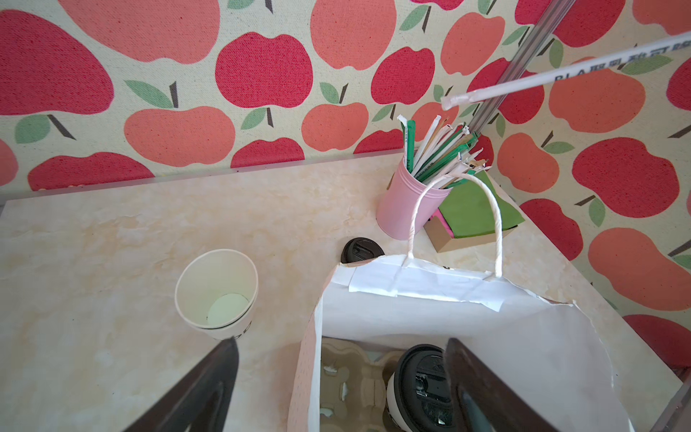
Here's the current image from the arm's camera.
Is the gap between the fingertips and the uncovered white cup located at (217, 291) smaller than 50 cm? Write 1 for yes and 0 for no. Answer: 1
Tell me the along-axis distance from the gripper's tips to the loose black lid. Answer: 33.0 cm
How far must the arm move sideways so the gripper is aligned with the loose black lid? Answer: Right: 4.0 cm
Say how far the tool tip is from the pulp carrier. Answer: 29.6 cm
The lidded paper cup located at (419, 381): how far above or below the gripper axis, as the wrist camera sees it? Answer: Down: 18.5 cm
Could you estimate how far the lidded paper cup located at (419, 381) is from the camera? Answer: 26.3 cm
